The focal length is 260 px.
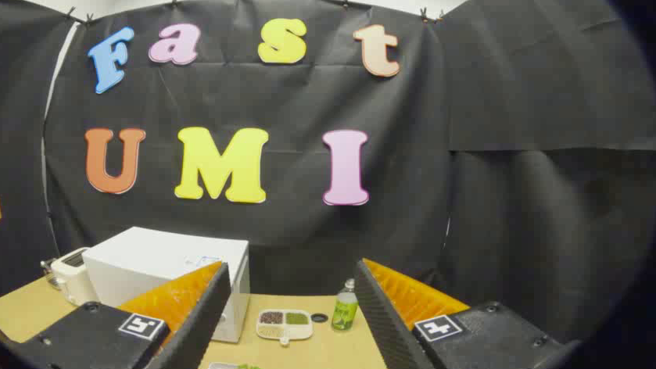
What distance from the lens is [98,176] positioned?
69.1cm

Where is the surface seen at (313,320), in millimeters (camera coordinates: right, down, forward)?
(-25, 486, 685)

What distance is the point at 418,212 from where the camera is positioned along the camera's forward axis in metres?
0.978

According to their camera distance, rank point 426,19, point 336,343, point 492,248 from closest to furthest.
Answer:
point 336,343 → point 492,248 → point 426,19

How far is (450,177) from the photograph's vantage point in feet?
3.228

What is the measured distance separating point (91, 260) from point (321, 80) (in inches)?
40.35

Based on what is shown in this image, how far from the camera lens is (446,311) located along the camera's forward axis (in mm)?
89

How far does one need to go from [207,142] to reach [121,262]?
588mm

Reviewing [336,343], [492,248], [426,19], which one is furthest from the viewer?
[426,19]

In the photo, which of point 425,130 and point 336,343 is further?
point 425,130

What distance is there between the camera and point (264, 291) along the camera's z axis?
0.925 m

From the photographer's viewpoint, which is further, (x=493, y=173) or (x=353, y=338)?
(x=493, y=173)

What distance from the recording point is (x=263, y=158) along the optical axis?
0.892 metres

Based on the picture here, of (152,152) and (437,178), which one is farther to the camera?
(437,178)

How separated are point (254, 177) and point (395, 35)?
0.923 m

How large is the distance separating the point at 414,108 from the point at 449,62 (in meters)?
0.324

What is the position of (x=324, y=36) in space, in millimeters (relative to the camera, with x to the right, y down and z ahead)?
(9, -689, 869)

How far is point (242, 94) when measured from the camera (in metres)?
0.850

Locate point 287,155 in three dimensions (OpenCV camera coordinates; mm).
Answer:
(-148, -122, 903)

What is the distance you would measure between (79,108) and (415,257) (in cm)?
159.6

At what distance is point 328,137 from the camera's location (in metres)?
0.906

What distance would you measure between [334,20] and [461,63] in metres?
0.585

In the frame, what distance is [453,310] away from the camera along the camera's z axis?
0.089 meters
